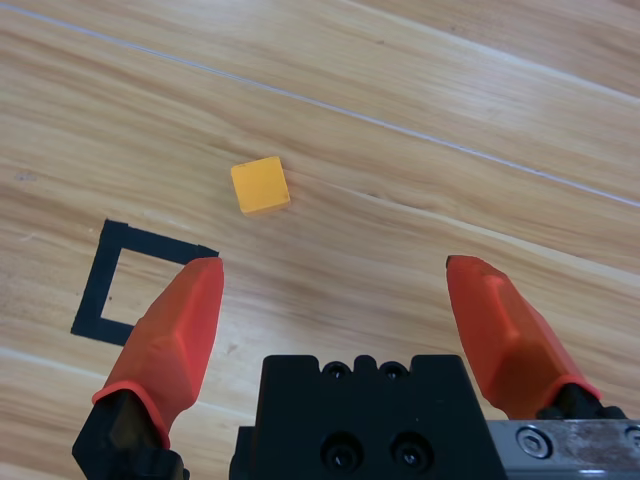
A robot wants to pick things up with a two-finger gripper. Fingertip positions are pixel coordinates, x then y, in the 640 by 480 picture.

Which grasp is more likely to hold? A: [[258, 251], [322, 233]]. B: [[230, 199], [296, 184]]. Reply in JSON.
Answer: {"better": "B", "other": "misses"}

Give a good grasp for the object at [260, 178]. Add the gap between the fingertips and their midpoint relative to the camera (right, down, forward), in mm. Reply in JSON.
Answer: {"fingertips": [[228, 199], [298, 182]], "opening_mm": 62, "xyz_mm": [-49, -49, 340]}

